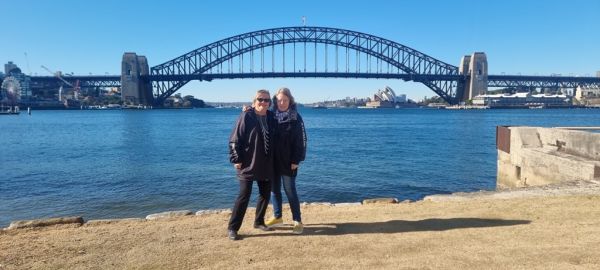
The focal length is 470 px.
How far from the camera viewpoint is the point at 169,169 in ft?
52.5

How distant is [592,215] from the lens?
4688mm

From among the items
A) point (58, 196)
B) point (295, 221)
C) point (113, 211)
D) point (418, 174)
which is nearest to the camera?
point (295, 221)

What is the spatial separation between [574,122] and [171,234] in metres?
55.3

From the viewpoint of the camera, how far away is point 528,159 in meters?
9.91

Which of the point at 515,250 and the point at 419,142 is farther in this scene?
the point at 419,142

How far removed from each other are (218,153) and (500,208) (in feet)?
55.6

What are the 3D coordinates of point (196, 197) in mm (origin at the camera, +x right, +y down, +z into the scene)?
(-2357, 1423, 10680)

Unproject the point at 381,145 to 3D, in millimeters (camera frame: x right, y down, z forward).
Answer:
(4463, 575, 25688)

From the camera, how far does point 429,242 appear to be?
13.1 feet

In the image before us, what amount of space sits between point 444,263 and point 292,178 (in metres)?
1.71

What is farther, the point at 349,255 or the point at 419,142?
the point at 419,142

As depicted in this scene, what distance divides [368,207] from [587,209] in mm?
2379

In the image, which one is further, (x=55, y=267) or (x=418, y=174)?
(x=418, y=174)

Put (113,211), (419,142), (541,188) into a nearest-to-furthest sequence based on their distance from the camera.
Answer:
(541,188), (113,211), (419,142)

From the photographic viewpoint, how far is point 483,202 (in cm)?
576

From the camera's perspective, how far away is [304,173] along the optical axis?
1440 cm

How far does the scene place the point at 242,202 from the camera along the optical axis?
443 centimetres

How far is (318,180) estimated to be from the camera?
512 inches

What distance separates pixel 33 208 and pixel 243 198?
23.8 ft

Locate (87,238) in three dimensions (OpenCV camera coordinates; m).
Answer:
(-2.02, 0.98, 4.45)

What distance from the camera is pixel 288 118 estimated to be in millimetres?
4418

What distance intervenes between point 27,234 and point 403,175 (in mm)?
11369
